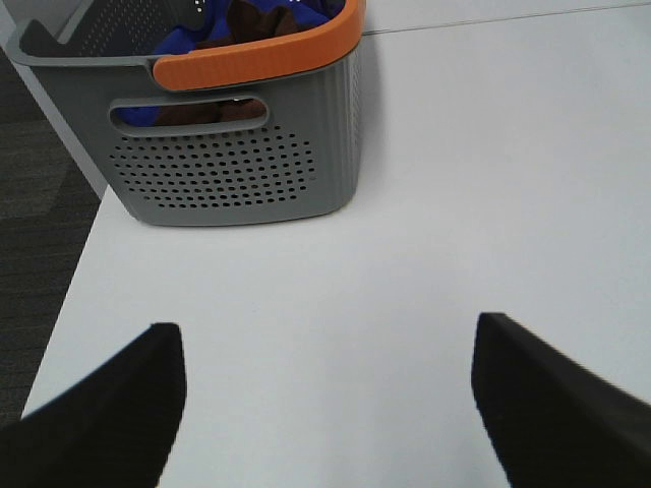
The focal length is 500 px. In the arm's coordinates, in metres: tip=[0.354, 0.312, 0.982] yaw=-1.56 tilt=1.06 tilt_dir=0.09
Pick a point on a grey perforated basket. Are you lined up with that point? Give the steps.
Grey perforated basket: at (233, 172)
Where the gripper would land if it went straight down: below the image
Error right in the image ≈ -0.096 m
Error up in the image ≈ 0.248 m
Image right, in the arm's axes = (cos(yaw), sin(yaw)) = (cos(-1.56), sin(-1.56)) = (0.011, -1.000)
Image up, in the arm's axes = (-sin(yaw), cos(yaw)) = (1.000, 0.011)
Move = error right × image right + error up × image up = -0.096 × (0.011, -1.000) + 0.248 × (1.000, 0.011) = (0.247, 0.099) m
Target = tip + move = (0.354, 0.312) + (0.247, 0.099) = (0.601, 0.411) m
Distance to move = √(0.247² + 0.099²) = 0.266 m
Lined up (within 0.02 m)? 0.266 ≥ 0.02, so no
